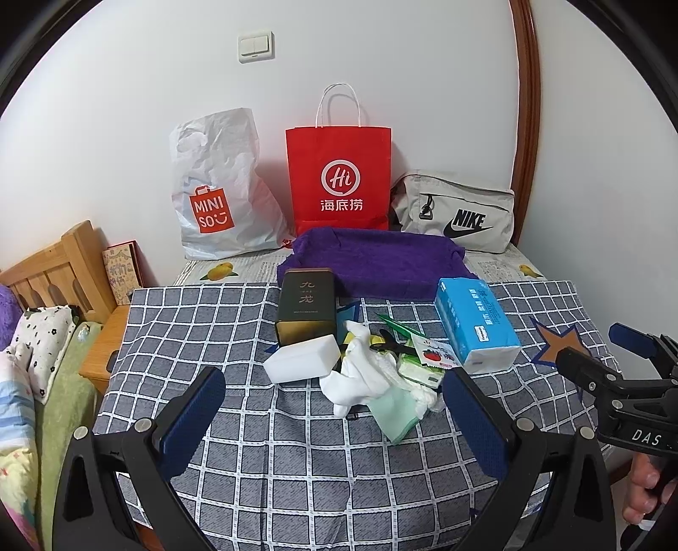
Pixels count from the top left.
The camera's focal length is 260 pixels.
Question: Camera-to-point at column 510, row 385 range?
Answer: 28.8 cm

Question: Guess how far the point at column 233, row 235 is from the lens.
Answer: 51.2 cm

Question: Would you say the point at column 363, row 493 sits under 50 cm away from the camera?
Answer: Yes

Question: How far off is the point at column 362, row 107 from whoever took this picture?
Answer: 53.8 cm

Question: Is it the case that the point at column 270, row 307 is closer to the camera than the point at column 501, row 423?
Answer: No

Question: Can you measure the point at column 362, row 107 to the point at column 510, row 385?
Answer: 67.7 cm

